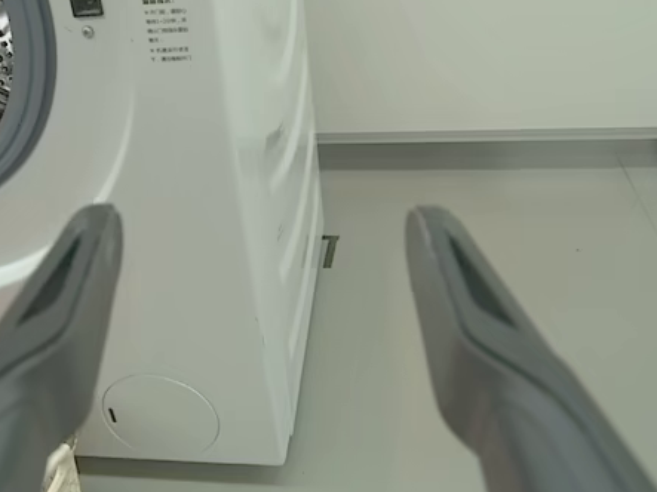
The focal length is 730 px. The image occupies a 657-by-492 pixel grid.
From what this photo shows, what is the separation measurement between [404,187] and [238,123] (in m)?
0.675

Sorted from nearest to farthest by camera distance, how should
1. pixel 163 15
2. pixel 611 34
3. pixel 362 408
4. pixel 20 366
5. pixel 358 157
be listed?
pixel 20 366 → pixel 163 15 → pixel 362 408 → pixel 611 34 → pixel 358 157

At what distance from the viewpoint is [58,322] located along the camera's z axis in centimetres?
8.5

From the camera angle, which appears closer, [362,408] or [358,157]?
[362,408]

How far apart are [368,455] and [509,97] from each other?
59.9cm

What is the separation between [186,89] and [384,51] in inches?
24.60

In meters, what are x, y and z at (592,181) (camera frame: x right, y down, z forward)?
(0.387, -0.101, 1.151)

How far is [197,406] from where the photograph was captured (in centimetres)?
63.1

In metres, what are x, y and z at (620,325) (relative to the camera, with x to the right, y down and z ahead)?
(0.320, 0.086, 0.869)

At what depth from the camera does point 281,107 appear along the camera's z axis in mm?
681

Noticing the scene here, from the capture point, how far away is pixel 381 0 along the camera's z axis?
1.008m

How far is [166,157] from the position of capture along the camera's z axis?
0.500 metres

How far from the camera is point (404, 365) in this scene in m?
0.818

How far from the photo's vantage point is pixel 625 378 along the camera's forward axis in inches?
31.30

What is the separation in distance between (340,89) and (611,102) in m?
0.385

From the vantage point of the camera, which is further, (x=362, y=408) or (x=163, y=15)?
(x=362, y=408)

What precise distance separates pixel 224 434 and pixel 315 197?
14.90 inches

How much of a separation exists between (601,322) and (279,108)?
45.5 cm

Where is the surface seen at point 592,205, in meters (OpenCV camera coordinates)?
(0.366, -0.062, 1.090)

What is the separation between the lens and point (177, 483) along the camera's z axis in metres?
0.684

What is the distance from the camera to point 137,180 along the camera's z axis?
1.676ft

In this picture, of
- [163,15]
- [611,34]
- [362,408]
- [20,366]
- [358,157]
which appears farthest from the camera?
[358,157]
